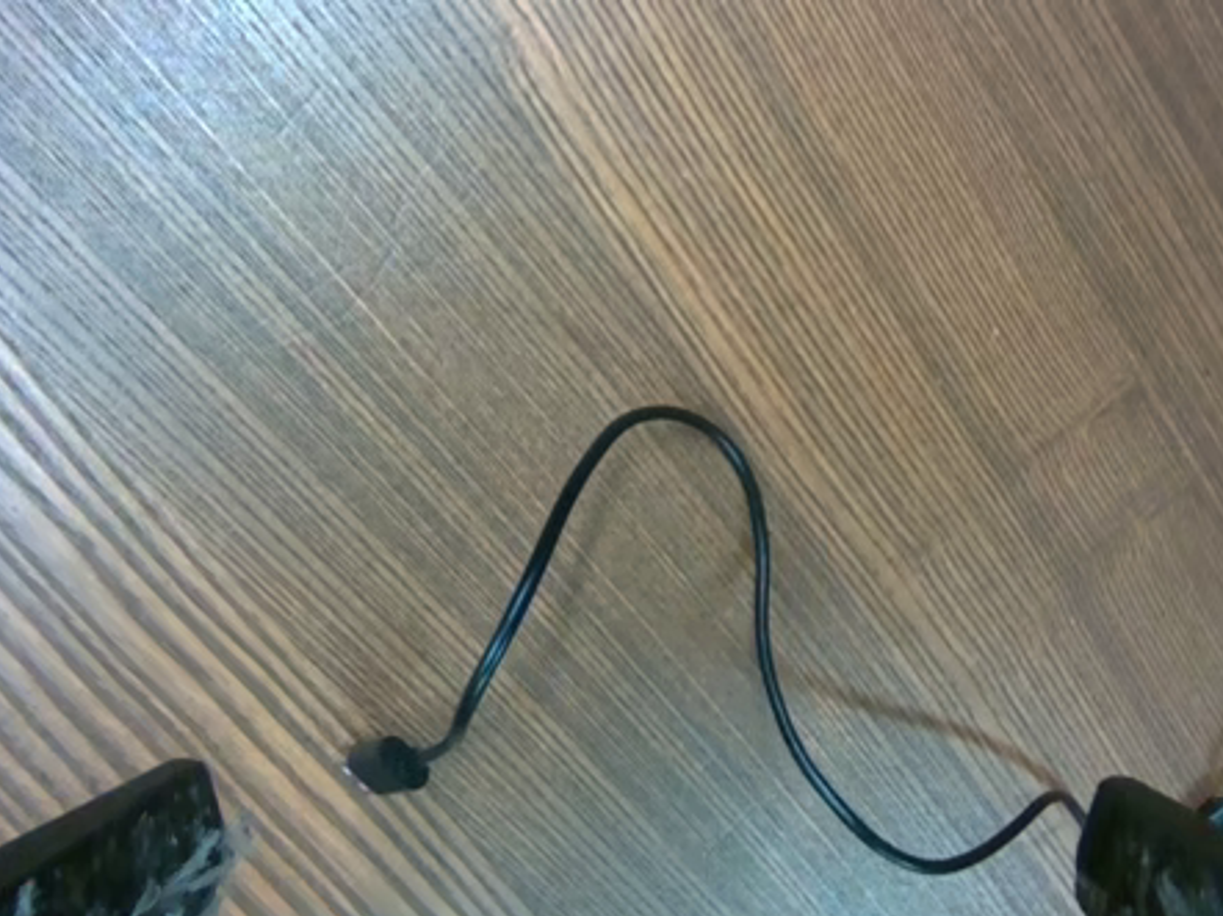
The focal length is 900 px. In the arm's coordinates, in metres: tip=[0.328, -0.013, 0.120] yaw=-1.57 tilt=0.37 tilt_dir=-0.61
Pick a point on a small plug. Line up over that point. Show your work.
Small plug: at (388, 765)
Spot straight below the gripper: (541, 555)
Gap right in the image ≈ -0.038 m
Gap up in the image ≈ -0.052 m
Image right, in the arm's axes = (cos(yaw), sin(yaw)) = (cos(-1.57), sin(-1.57)) = (0.001, -1.000)
Image up, in the arm's axes = (-sin(yaw), cos(yaw)) = (1.000, 0.001)
Move = gap right × image right + gap up × image up = -0.038 × (0.001, -1.000) + (-0.052) × (1.000, 0.001) = (-0.052, 0.038) m
Goal = tip + move = (0.328, -0.013) + (-0.052, 0.038) = (0.276, 0.025) m
Distance to move = √((-0.052)² + 0.038²) = 0.064 m
Lined up before moving (within 0.02 m)? 0.064 ≥ 0.02, so no
